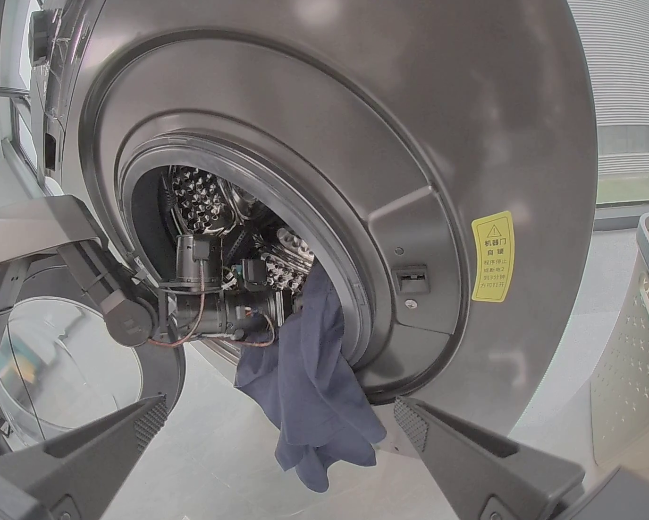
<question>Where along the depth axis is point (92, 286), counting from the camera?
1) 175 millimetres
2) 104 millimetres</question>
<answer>1</answer>
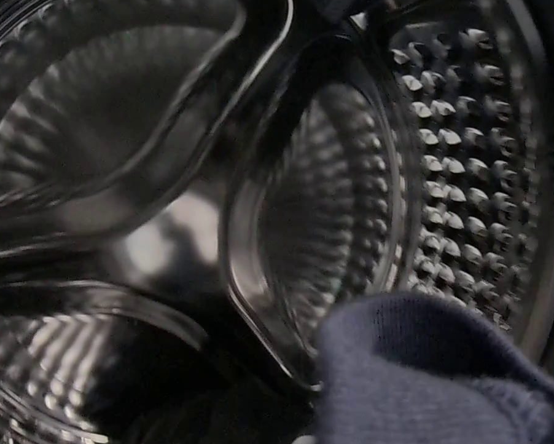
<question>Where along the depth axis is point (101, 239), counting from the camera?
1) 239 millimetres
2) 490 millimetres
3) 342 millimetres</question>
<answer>1</answer>
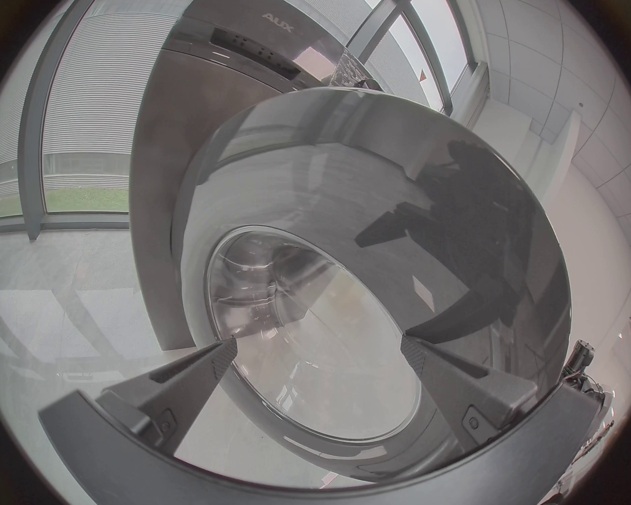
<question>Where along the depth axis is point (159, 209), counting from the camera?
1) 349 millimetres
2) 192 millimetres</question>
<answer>2</answer>
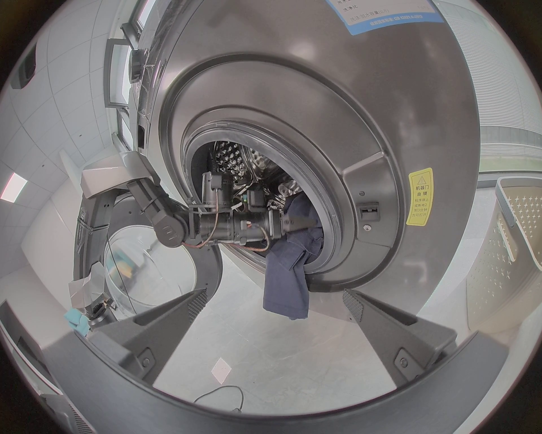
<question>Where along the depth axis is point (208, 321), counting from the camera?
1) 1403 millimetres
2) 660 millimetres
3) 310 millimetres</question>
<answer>2</answer>
